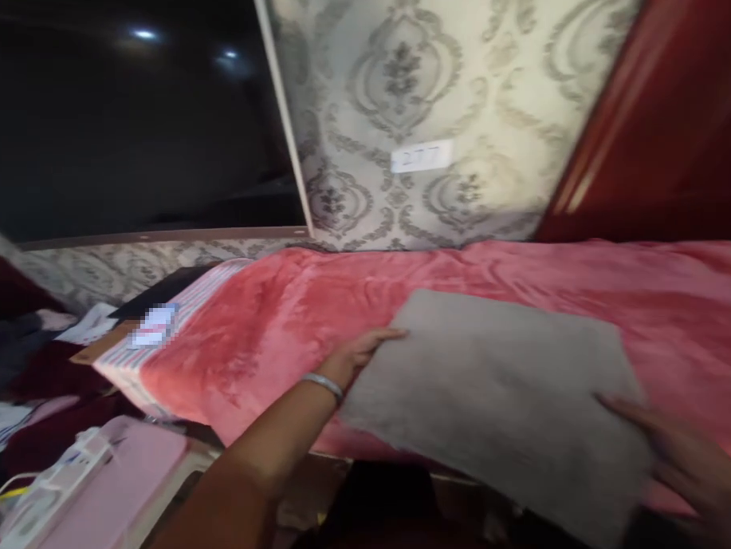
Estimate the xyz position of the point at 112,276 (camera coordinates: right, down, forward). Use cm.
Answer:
(-119.9, 1.4, 100.0)

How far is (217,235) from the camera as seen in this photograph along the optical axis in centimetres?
73.3

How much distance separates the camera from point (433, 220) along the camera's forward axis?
77.4 centimetres

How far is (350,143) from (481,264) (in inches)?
20.09

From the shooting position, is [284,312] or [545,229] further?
[545,229]

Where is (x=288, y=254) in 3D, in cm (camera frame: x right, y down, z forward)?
(-24.1, -7.8, 75.2)

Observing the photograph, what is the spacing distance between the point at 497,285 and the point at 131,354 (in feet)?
2.70

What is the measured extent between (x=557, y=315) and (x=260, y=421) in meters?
0.50

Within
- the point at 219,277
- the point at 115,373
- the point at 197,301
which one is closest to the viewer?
the point at 115,373

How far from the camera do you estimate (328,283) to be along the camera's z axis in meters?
0.66

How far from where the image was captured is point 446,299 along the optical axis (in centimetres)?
53.6

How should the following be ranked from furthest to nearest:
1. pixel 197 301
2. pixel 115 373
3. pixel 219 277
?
pixel 219 277
pixel 197 301
pixel 115 373

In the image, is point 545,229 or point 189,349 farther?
point 545,229

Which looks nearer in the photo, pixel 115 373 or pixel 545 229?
pixel 115 373

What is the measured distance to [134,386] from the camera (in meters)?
0.50

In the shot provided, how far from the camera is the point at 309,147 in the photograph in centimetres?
62.2

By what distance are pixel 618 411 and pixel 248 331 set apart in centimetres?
54.0

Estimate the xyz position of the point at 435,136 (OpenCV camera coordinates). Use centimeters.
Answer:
(14.8, -40.8, 61.5)

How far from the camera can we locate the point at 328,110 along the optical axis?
56.6 centimetres

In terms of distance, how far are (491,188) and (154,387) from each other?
948 millimetres

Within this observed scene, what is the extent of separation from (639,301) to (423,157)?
560 mm

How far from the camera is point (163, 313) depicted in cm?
59.0

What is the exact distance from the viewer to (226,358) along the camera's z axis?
428mm
